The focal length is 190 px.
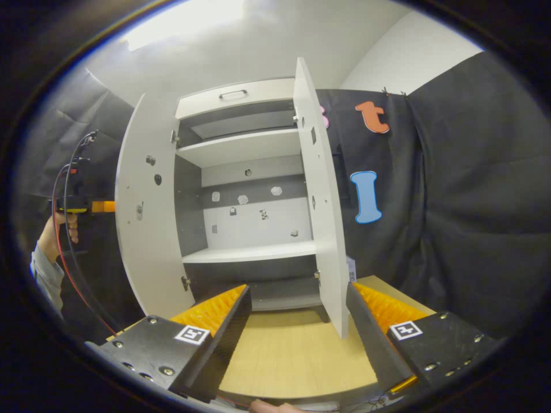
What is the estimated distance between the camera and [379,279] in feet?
2.838

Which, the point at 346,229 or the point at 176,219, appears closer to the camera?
the point at 176,219

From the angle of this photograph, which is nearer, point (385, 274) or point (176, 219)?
point (176, 219)

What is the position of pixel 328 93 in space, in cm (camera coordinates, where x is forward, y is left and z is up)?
(95.8, -32.0, 84.4)

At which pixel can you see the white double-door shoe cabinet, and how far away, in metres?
[246,172], 0.858 metres

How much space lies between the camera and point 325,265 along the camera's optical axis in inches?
16.14

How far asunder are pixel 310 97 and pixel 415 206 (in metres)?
0.917

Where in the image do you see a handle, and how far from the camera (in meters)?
[231, 94], 0.604 meters

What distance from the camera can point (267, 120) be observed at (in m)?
0.754

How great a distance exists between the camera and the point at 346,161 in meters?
0.896

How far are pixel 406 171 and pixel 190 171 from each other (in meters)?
1.107

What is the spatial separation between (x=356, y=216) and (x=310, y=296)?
1.729ft

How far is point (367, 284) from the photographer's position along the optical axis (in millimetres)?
845

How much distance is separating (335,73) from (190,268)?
2712 millimetres

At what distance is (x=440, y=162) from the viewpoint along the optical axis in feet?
2.204

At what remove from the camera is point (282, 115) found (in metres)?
0.715

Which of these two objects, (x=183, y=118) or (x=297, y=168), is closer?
(x=183, y=118)

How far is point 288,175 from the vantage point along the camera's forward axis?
848 mm

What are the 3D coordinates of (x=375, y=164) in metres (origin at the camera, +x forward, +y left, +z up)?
(0.872, -0.538, 0.267)
